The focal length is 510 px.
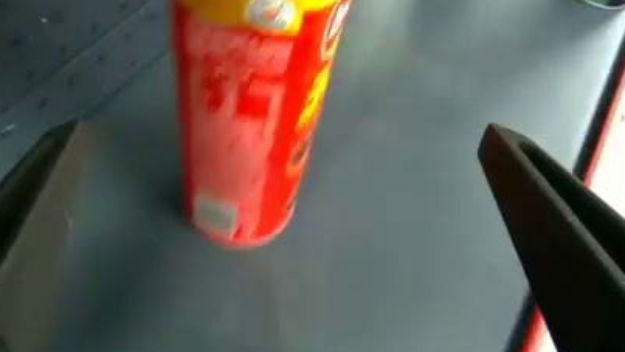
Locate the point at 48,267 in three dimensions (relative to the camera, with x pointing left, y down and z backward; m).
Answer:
(0.053, 0.018, -0.096)

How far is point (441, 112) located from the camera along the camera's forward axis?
38.3 centimetres

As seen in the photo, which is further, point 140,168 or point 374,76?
point 374,76

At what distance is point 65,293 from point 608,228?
0.258m

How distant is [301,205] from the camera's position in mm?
321

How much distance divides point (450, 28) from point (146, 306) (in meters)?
0.331

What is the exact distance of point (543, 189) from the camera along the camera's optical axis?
109 millimetres

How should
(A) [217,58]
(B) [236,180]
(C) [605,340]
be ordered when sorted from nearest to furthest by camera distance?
(C) [605,340]
(A) [217,58]
(B) [236,180]

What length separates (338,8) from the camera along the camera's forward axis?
17.6 cm

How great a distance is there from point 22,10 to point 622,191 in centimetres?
39.7

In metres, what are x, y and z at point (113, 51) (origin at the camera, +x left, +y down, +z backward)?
(0.134, -0.084, -0.326)

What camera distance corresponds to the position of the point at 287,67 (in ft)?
0.609

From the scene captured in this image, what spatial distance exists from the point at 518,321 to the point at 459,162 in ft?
0.357

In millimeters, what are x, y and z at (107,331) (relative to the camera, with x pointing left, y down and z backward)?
(109, 83, -260)

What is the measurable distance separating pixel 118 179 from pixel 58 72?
0.248 ft

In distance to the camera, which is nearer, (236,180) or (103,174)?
(236,180)

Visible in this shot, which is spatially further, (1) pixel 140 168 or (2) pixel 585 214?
(1) pixel 140 168

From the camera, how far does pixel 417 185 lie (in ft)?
1.123

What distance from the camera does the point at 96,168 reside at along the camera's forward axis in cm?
31.2

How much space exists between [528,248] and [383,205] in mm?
216

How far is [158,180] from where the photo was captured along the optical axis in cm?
31.5

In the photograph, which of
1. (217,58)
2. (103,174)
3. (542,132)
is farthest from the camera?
(542,132)

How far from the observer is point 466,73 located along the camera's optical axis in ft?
1.343
